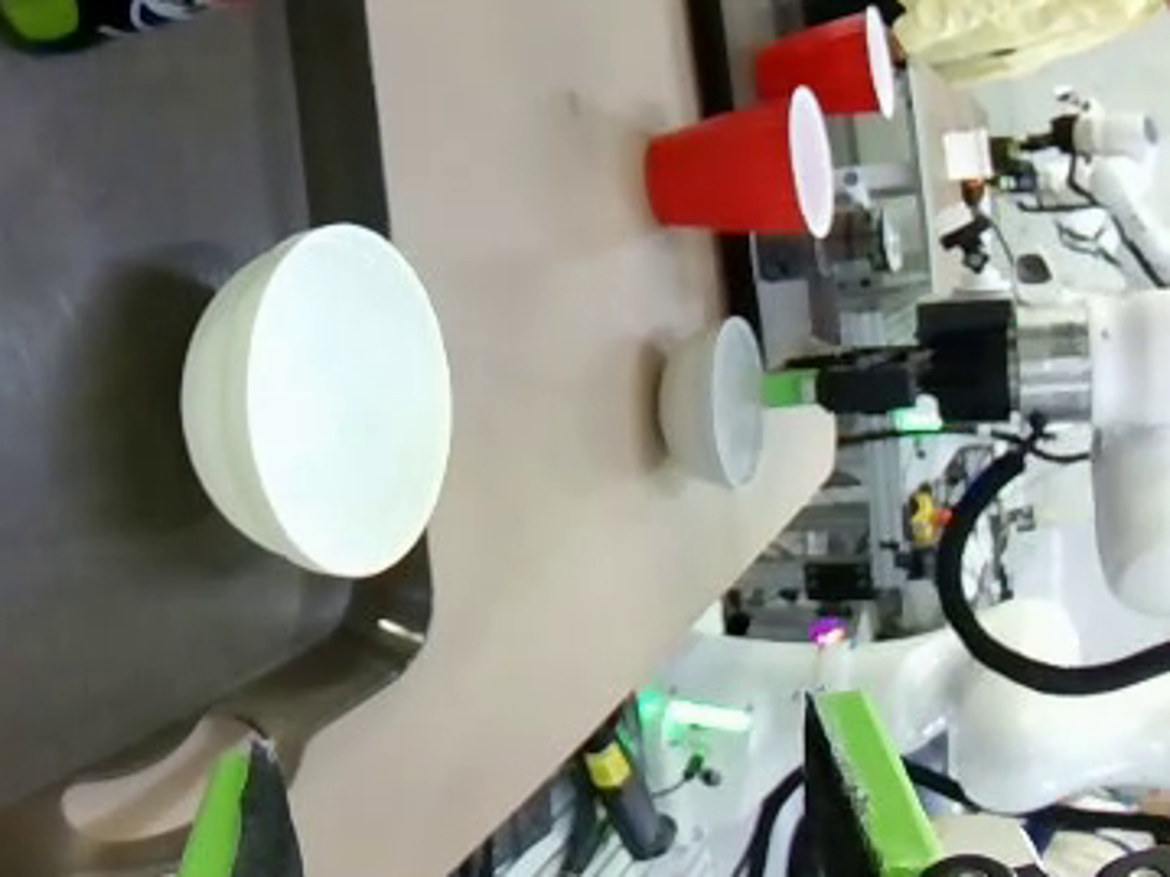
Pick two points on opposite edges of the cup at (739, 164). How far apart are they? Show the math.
True size ≈ 7.3 cm
Opposite edges: (739, 112), (739, 229)
Size in the image = 229 - 112 = 117 px
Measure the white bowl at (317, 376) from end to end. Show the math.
True size ≈ 10.6 cm
Opposite edges: (317, 229), (317, 572)
Size in the image = 572 - 229 = 343 px
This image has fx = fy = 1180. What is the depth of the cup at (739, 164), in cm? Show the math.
Depth = focal length · true size / size in the image = 1180 · 7.3 / 117 = 73.6 cm
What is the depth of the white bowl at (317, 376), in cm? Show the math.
Depth = focal length · true size / size in the image = 1180 · 10.6 / 343 = 36.5 cm
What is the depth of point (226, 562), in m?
0.410
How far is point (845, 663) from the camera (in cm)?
107.3
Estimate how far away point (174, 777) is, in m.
0.371
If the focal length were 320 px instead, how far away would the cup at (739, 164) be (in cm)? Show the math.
Depth = focal length · true size / size in the image = 320 · 7.3 / 117 = 20.0 cm
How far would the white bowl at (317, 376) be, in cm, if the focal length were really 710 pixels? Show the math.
Depth = focal length · true size / size in the image = 710 · 10.6 / 343 = 21.9 cm
